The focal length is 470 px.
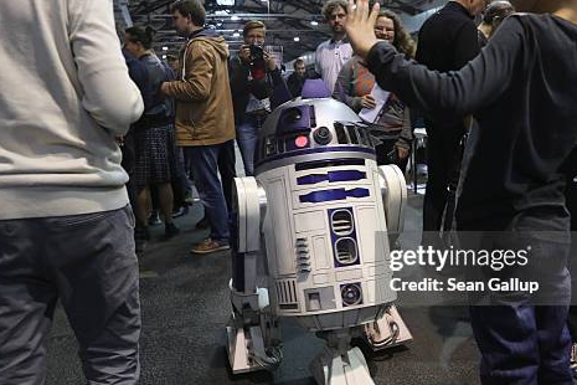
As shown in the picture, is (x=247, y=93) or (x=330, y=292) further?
(x=247, y=93)

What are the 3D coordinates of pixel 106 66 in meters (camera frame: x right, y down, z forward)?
(-0.34, -0.23, 0.88)

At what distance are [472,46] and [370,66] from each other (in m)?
1.38

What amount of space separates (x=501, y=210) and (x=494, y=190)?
43 millimetres

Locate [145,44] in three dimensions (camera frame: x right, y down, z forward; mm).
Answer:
(-966, -1006, 3234)

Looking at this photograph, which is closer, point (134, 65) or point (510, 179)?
point (510, 179)

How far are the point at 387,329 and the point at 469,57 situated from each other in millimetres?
1182

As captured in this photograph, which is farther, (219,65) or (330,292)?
(219,65)

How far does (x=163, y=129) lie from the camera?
3532 millimetres

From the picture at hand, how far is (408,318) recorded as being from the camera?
2.22 metres

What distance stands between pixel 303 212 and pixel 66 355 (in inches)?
50.3

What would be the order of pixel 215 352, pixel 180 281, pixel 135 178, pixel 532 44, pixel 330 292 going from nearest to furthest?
pixel 532 44, pixel 330 292, pixel 215 352, pixel 180 281, pixel 135 178

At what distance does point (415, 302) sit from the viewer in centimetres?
236

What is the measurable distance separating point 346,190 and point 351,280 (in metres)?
0.26

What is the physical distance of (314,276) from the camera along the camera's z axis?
1.37 metres

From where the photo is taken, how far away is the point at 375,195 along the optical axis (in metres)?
1.43

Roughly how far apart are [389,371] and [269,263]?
703mm

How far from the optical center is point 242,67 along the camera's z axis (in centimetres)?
345

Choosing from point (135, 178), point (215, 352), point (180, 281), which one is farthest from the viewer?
point (135, 178)

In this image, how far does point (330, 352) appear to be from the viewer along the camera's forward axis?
1573mm

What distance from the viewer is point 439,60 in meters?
2.10

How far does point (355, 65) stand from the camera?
8.23ft

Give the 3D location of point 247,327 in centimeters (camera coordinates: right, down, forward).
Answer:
(-16, 52, 183)
